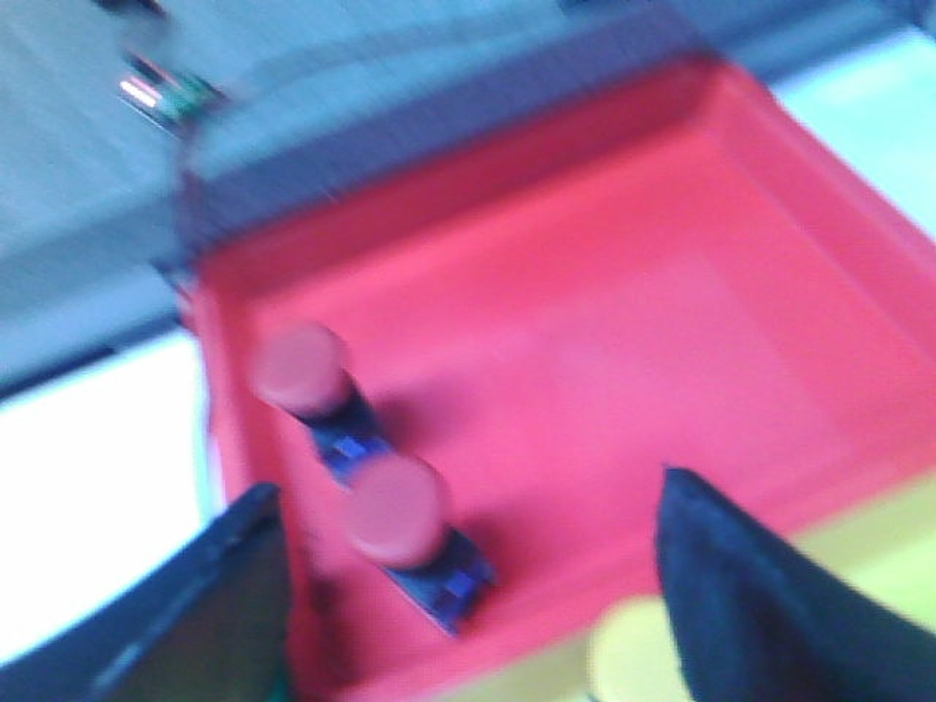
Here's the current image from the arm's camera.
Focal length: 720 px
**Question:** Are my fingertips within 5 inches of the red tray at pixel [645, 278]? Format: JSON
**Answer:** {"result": false}

